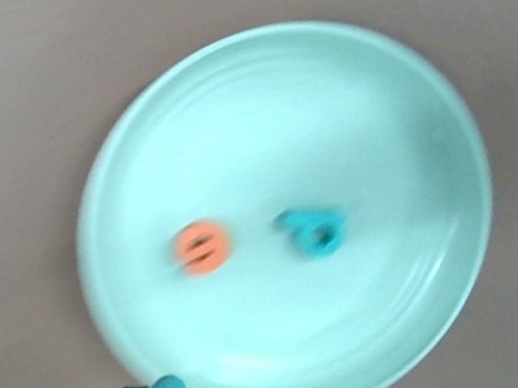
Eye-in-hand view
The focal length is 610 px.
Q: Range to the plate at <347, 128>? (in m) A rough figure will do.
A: 0.30 metres
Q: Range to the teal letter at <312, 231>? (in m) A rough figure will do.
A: 0.31 metres
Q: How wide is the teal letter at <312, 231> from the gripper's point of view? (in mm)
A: 29 millimetres
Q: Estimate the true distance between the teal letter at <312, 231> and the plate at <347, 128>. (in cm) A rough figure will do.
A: 5 centimetres
